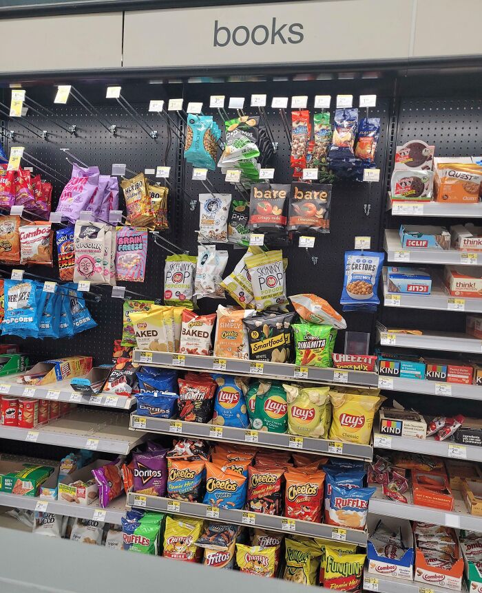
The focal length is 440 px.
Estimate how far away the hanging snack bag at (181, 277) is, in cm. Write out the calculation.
Edges: (181, 254), (177, 305)
True size ≈ 33.4 cm
Size in the image = √((181 − 177)² + (305 − 254)²) = 51 px
Depth = focal length × true size ÷ size in the image = 440 × 33.4 ÷ 51 = 288.2 cm
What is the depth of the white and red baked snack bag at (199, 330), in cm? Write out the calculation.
Edges: (191, 310), (185, 354)
True size ≈ 26.2 cm
Size in the image = √((191 − 185)² + (354 − 310)²) = 44 px
Depth = focal length × true size ÷ size in the image = 440 × 26.2 ÷ 44 = 262.0 cm
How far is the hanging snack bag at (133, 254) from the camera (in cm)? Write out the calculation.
Edges: (131, 227), (128, 281)
True size ≈ 36.2 cm
Size in the image = √((131 − 128)² + (281 − 227)²) = 54 px
Depth = focal length × true size ÷ size in the image = 440 × 36.2 ÷ 54 = 295.0 cm
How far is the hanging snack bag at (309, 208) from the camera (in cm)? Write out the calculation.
Edges: (309, 183), (309, 232)
True size ≈ 27.3 cm
Size in the image = 232 − 183 = 49 px
Depth = focal length × true size ÷ size in the image = 440 × 27.3 ÷ 49 = 245.1 cm
